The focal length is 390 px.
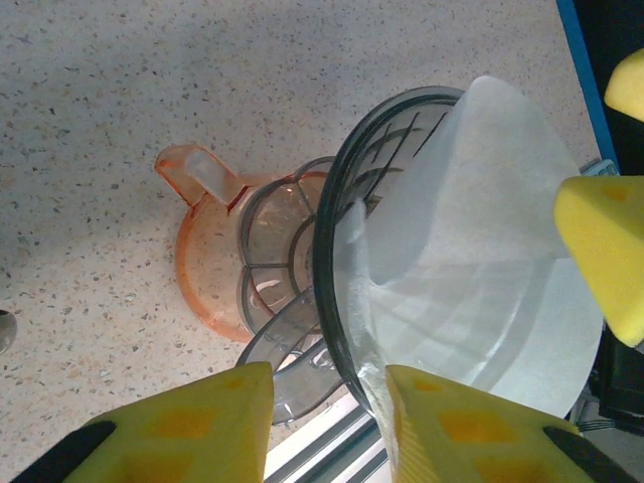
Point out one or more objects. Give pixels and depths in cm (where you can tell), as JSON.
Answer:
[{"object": "dripper", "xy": [337, 221], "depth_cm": 9.4}, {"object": "white paper coffee filter", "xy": [473, 230]}, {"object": "orange server", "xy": [201, 282], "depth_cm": 23.6}]

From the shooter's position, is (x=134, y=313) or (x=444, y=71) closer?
(x=134, y=313)

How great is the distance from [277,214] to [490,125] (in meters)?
0.084

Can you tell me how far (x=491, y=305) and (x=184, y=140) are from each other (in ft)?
0.642

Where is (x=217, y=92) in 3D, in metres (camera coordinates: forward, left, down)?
(0.252, 0.067, -0.096)

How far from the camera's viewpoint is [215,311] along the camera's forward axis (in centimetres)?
23.9

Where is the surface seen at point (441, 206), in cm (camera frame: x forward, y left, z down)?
(12.2, -3.7, -1.1)

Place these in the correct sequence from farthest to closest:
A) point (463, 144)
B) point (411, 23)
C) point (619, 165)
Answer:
point (619, 165), point (411, 23), point (463, 144)

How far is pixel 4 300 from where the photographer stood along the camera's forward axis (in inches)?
7.46

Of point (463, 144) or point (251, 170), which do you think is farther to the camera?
point (251, 170)

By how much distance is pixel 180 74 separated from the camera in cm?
24.1

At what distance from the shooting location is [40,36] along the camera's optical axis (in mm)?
205

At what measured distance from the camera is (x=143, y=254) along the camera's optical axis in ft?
0.730

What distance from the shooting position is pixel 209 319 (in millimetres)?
237

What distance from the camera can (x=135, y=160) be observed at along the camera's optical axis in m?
0.224

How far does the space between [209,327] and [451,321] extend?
0.158m

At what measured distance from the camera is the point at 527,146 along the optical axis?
4.90 inches

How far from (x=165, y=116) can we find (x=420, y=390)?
0.221m
